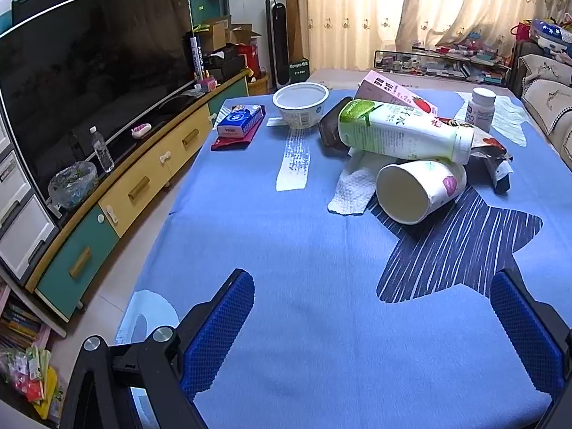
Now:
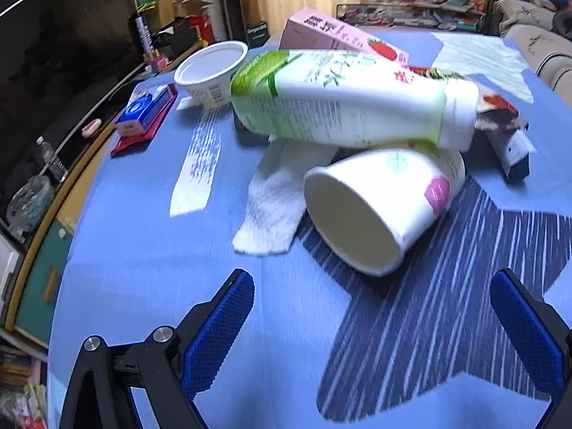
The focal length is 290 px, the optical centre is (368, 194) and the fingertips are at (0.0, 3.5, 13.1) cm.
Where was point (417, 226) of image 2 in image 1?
[438, 200]
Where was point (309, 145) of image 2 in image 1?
[380, 156]
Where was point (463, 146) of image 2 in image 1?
[464, 162]
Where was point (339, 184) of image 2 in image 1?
[405, 172]
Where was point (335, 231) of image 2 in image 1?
[392, 202]
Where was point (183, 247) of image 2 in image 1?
[291, 208]
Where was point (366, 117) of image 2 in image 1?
[416, 143]
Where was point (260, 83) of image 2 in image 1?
[360, 117]
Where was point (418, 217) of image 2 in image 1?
[439, 194]
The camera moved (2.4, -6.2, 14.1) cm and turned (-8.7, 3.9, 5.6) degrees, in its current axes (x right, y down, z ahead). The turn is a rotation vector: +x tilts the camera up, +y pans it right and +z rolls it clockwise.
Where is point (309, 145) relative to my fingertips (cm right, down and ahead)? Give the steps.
Same point in image 1: (380, 156)
Lens distortion: small
Without the rotation = (380, 156) rotated by (8.7, -3.9, -5.6) degrees = (354, 110)
Shift in x = 354 − 309 = 45 px
Pixels from centre = 354 − 368 = -14 px
Depth = (focal length × move right − pixels from centre × move ahead) / shift = (290 × 2.4 − (-14) × 14.1) / 45 = (696 − (-197.4)) / 45 = 893.4 / 45 = 19.9 cm
Right of the camera = (x − centre x) × depth / focal length = (309 − 368) × 19.9 / 290 = -4.0 cm
Down from the camera = (y − centre y) × depth / focal length = (145 − 194) × 19.9 / 290 = -3.4 cm
From the fingertips = (right, down, depth) − fingertips = (-4.0, -3.4, 19.9) − (0.0, 3.5, 13.1) = (-4.0, -6.9, 6.8) cm
Between the fingers? no
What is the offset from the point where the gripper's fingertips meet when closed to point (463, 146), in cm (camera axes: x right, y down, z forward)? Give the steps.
Same point in image 1: (464, 162)
Lens distortion: small
Without the rotation = (464, 162) rotated by (8.7, -3.9, -5.6) degrees = (439, 109)
Shift in y = 109 − 146 = -37 px
Pixels from centre = 109 − 194 = -85 px
Depth = (focal length × move down − pixels from centre × move ahead) / shift = (290 × (-6.2) − (-85) × 14.1) / (-37) = (-1798 − (-1198.5)) / (-37) = -599.5 / (-37) = 16.2 cm
Right of the camera ≈ 5.6 cm
Down from the camera ≈ -2.8 cm
From the fingertips = (right, down, depth) − fingertips = (5.6, -2.8, 16.2) − (0.0, 3.5, 13.1) = (5.6, -6.3, 3.1) cm
Between the fingers? no
